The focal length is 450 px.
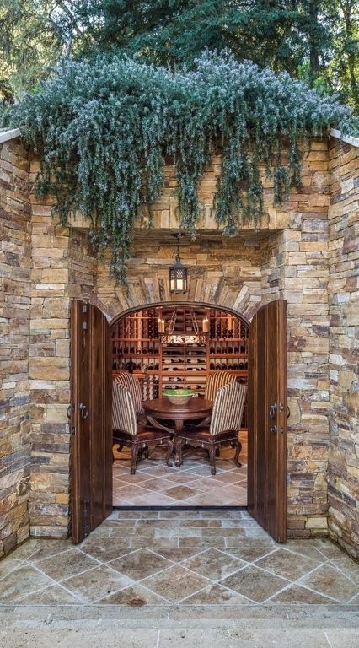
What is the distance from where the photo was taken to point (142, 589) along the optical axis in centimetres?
295

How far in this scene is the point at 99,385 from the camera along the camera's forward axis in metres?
3.99

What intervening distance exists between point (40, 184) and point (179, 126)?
119 centimetres

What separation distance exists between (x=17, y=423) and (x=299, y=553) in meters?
2.42

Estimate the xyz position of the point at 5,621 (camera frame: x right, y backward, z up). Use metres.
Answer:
(-1.01, -2.62, -1.73)

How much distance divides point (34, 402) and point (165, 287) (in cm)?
165

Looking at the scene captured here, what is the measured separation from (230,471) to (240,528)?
1650mm

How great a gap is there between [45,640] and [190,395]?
3.76 m

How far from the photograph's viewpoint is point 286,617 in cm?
266

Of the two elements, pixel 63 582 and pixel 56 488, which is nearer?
pixel 63 582

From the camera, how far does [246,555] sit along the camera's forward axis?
340cm

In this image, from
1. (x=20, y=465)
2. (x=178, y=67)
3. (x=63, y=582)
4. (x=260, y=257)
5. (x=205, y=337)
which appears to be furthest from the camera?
(x=205, y=337)

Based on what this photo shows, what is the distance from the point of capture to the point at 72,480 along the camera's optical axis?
3463 millimetres

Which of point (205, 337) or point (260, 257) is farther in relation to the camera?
point (205, 337)

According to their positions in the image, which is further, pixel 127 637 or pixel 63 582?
pixel 63 582

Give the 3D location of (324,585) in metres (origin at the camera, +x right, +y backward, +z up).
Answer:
(0.96, -2.99, -1.73)

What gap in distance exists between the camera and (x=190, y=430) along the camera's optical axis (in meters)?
5.82

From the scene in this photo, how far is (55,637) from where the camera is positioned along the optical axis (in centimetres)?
249

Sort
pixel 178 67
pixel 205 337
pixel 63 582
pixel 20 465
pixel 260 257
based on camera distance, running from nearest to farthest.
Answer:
pixel 63 582, pixel 20 465, pixel 260 257, pixel 178 67, pixel 205 337

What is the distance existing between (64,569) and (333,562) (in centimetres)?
195

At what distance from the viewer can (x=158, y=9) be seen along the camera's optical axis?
5.58 meters

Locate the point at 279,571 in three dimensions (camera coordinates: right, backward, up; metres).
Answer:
(0.70, -3.18, -1.74)

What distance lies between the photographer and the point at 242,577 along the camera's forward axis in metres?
3.10
